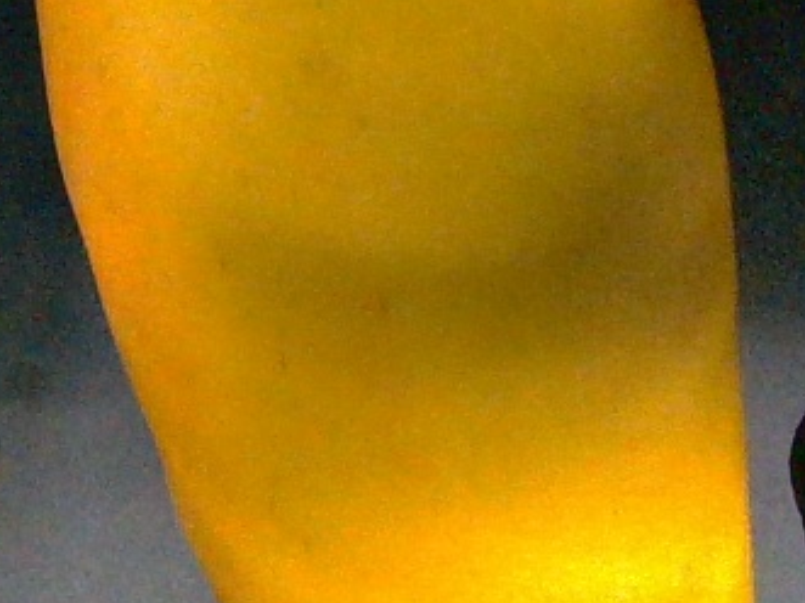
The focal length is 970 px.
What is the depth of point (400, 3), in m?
0.066
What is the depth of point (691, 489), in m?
0.074
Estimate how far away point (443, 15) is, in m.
0.066
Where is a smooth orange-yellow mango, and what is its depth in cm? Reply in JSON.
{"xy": [387, 229], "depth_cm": 6.7}
